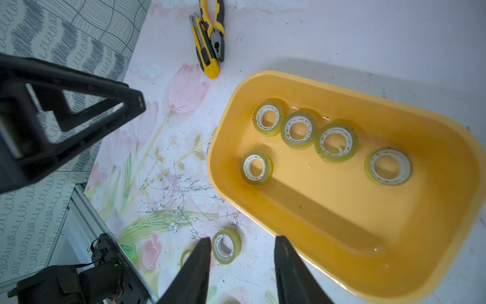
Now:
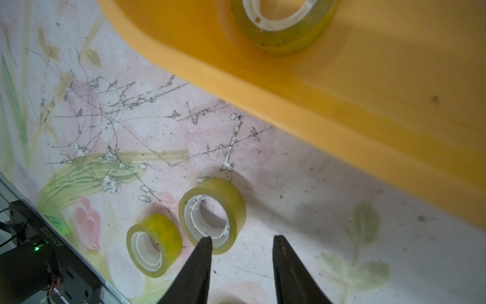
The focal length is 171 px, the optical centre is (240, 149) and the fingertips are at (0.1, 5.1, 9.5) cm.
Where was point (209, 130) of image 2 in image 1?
[229, 206]
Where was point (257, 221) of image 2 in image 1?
[245, 250]
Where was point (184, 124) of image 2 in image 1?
[218, 201]
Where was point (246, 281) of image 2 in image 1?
[239, 285]
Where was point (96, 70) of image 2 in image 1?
[181, 171]
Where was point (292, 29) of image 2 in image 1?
[258, 181]
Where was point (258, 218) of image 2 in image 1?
[246, 249]
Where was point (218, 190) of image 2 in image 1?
[230, 233]
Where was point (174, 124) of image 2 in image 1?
[214, 201]
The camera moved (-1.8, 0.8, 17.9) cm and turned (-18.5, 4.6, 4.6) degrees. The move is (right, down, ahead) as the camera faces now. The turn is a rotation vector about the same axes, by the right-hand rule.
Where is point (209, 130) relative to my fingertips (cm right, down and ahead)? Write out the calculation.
Match in image 1: (229, 206)
Lens distortion: small, but non-square pixels can throw off triangulation
Estimated depth: about 12.1 cm
Right of the camera = (x - centre x) * depth / focal length = (209 - 240) * 12.1 / 171 = -2.2 cm
Down from the camera = (y - centre y) * depth / focal length = (130 - 149) * 12.1 / 171 = -1.3 cm
Offset = (right, down, depth) - fingertips = (-2.2, -1.3, 12.1) - (0.1, 5.1, 9.5) = (-2.3, -6.4, 2.6) cm
Would closing now pinch that exact spot? no
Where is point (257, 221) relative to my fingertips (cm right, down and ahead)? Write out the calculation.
Match in image 1: (245, 250)
Lens distortion: small, but non-square pixels can throw off triangulation
Estimated depth: about 11.9 cm
Right of the camera: about 1.2 cm
Down from the camera: about 4.7 cm
Offset = (right, down, depth) - fingertips = (1.2, 4.7, 11.9) - (0.1, 5.1, 9.5) = (1.1, -0.4, 2.4) cm
Would closing now pinch that exact spot? no
